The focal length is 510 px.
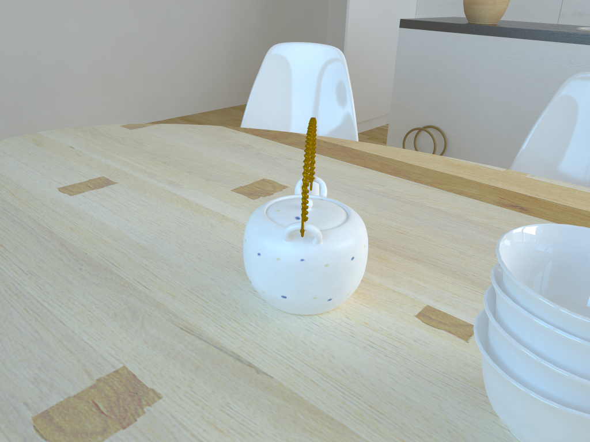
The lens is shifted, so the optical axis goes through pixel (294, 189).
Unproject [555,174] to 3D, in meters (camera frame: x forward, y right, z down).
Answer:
(1.39, 0.71, -0.04)

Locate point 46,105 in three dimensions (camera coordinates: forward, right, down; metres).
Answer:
(3.46, -1.68, -0.57)

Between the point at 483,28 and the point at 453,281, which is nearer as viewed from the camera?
the point at 453,281

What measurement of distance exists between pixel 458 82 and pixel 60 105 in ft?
8.77

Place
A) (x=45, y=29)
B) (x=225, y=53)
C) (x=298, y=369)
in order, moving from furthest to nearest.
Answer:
(x=225, y=53), (x=45, y=29), (x=298, y=369)

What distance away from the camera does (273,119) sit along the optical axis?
1.75 meters

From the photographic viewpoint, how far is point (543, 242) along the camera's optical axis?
45 cm

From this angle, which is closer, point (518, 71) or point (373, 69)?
point (518, 71)

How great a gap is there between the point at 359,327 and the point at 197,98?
4087 mm

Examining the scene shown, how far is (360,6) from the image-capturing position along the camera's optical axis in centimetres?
360

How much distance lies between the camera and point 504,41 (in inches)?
82.9

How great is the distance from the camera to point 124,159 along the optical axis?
3.46ft

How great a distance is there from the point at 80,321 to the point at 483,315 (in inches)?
16.3

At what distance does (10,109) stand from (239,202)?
3027 millimetres

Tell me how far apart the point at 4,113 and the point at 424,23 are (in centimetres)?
265

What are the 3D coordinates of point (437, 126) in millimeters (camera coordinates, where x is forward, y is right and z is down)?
(2399, 671, -294)

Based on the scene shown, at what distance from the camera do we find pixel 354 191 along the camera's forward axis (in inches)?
37.0

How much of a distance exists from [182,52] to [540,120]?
335 cm

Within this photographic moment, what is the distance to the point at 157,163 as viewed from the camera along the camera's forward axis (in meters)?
1.04

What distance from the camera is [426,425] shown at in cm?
44

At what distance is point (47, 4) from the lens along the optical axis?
3.29m

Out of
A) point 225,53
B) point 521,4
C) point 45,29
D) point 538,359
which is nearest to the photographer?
point 538,359
